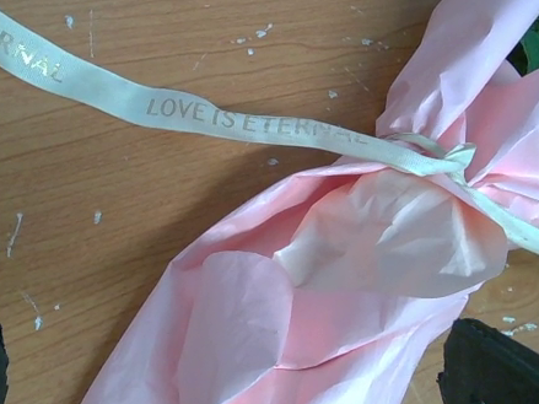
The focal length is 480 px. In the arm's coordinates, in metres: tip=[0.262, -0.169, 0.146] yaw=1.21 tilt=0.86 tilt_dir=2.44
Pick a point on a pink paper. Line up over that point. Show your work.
Pink paper: pixel (273, 349)
Spot straight below the gripper: (118, 351)
Offset right in the picture: about 0.040 m
Offset up in the picture: about 0.001 m
Picture right, in the arm's axes = (cos(yaw), sin(yaw)) = (cos(1.21), sin(1.21)) = (0.353, 0.936)
Picture up, in the arm's axes = (-sin(yaw), cos(yaw)) = (-0.936, 0.353)
Move = offset right * picture right + offset up * picture up = 0.040 * (0.353, 0.936) + 0.001 * (-0.936, 0.353) = (0.013, 0.038) m
Goal = tip + move = (0.262, -0.169) + (0.013, 0.038) = (0.275, -0.131) m
Distance to move = sqrt(0.013^2 + 0.038^2) = 0.040 m
Already lined up (within 0.02 m)? 0.040 >= 0.02, so no
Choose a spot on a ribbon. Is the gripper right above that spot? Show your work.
Ribbon: pixel (11, 46)
Spot straight below the gripper: (118, 351)
Offset right in the picture: about -0.062 m
Offset up in the picture: about 0.139 m
Picture right, in the arm's axes = (cos(yaw), sin(yaw)) = (cos(1.21), sin(1.21)) = (0.353, 0.936)
Picture up, in the arm's axes = (-sin(yaw), cos(yaw)) = (-0.936, 0.353)
Move = offset right * picture right + offset up * picture up = -0.062 * (0.353, 0.936) + 0.139 * (-0.936, 0.353) = (-0.152, -0.009) m
Goal = tip + move = (0.262, -0.169) + (-0.152, -0.009) = (0.110, -0.178) m
Distance to move = sqrt((-0.152)^2 + (-0.009)^2) = 0.152 m
Lined up (within 0.02 m)? 0.152 >= 0.02, so no
